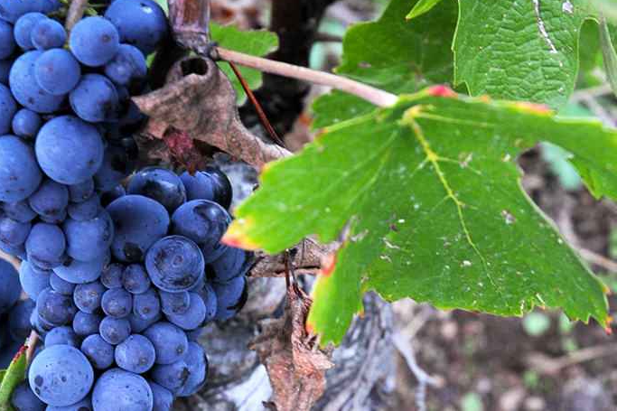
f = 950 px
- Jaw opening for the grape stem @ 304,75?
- approximately 0.3 cm
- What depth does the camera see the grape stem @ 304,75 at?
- approximately 24.2 cm
